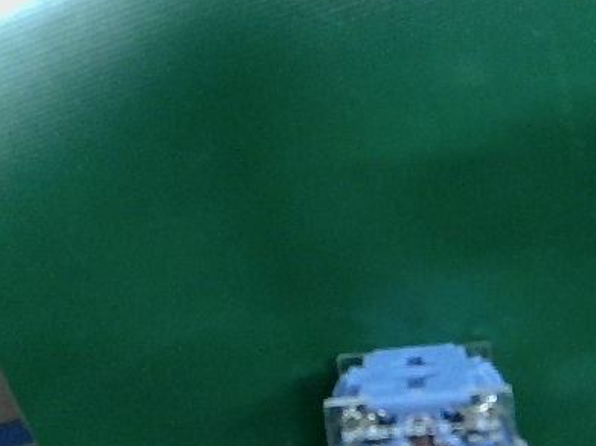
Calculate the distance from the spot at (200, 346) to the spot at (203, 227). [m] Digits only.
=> 0.026
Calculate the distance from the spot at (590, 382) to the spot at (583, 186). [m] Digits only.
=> 0.041
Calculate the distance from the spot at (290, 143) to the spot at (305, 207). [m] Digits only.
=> 0.013
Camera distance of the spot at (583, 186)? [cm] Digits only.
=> 13.0
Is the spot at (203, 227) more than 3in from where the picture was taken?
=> yes
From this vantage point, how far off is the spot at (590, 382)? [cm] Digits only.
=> 13.9
